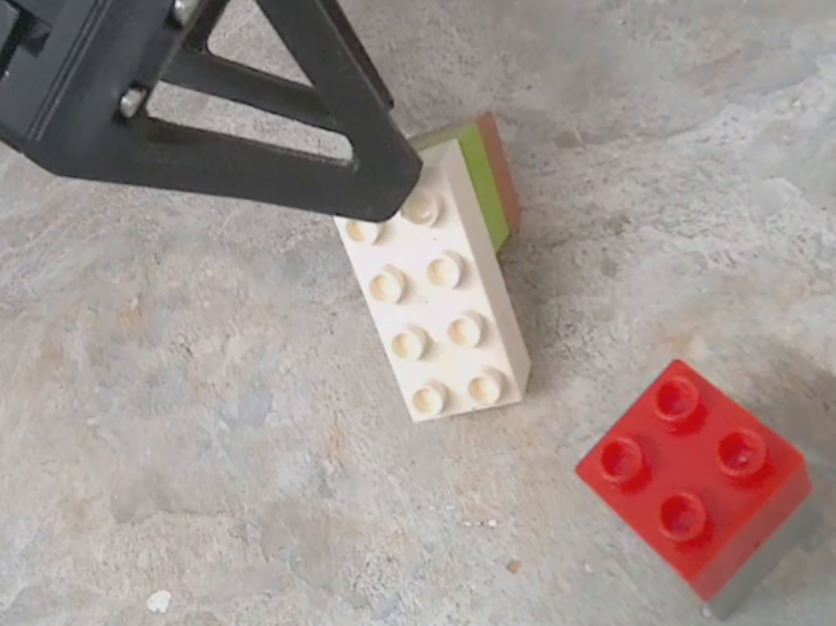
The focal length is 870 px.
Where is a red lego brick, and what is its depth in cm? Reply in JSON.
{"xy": [696, 472], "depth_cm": 17.6}
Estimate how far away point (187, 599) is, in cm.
27.6
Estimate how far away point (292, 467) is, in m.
0.28
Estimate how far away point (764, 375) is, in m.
0.21
